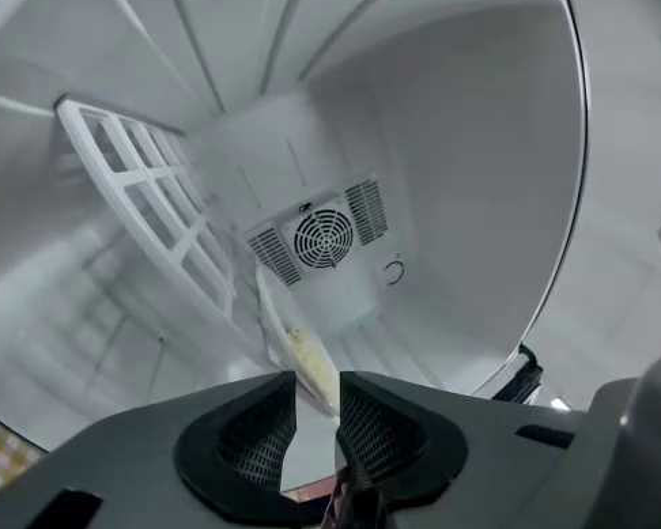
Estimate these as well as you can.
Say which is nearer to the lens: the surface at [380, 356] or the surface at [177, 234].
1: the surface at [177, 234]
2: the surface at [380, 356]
1
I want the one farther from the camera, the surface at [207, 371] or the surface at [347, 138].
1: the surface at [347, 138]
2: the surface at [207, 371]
2
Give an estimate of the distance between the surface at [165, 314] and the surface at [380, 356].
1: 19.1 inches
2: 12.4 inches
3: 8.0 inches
2
